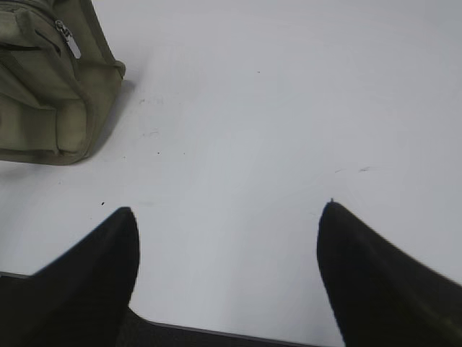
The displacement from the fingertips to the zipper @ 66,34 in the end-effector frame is 0.142 m to the left, 0.043 m up and 0.247 m forward.
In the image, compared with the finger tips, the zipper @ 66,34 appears higher.
